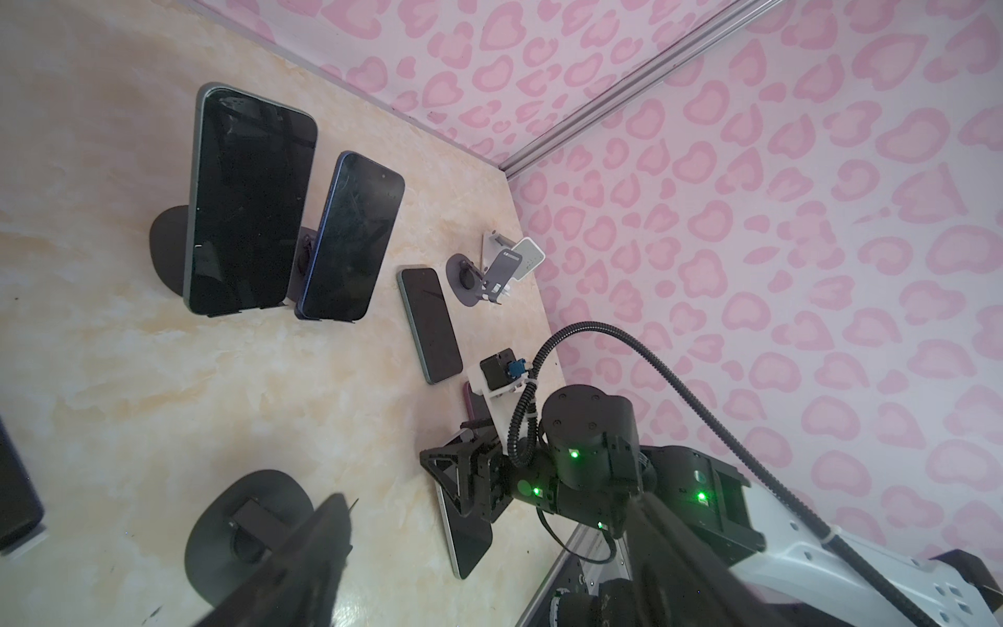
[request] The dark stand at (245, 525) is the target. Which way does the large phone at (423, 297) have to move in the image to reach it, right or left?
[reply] left
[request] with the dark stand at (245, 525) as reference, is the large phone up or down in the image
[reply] up
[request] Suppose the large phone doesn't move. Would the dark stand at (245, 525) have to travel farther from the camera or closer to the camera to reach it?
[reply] farther
